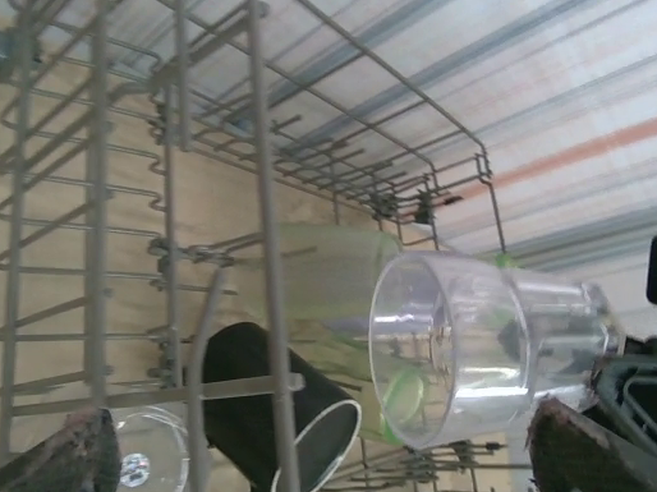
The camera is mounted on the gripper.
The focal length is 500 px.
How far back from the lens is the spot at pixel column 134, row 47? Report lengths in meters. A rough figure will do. 0.42 meters
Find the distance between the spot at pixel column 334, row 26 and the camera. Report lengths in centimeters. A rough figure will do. 43 centimeters
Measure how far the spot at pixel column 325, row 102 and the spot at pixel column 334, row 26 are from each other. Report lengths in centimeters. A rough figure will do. 10 centimeters
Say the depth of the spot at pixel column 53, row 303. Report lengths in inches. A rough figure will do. 13 inches
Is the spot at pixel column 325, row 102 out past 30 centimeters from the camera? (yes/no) yes
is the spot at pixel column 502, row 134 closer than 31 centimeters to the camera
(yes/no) no
